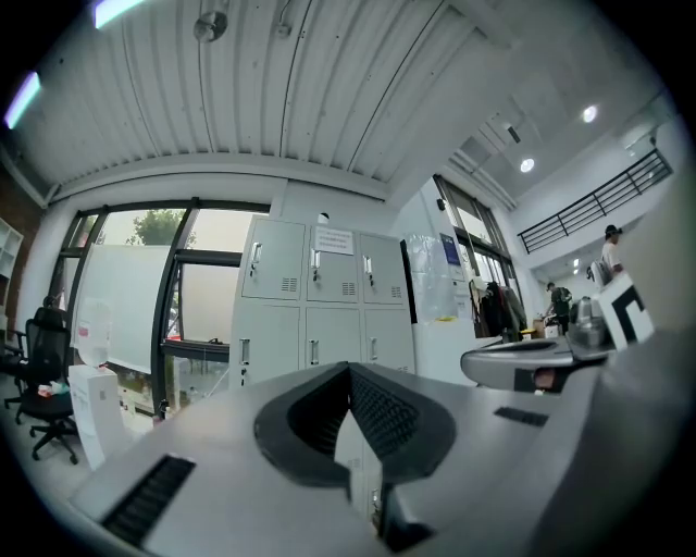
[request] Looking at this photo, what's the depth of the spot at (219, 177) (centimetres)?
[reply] ~125 centimetres
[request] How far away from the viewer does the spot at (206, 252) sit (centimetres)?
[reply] ~124 centimetres
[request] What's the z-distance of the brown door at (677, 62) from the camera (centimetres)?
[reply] not in view
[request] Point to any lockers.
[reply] (317, 295)
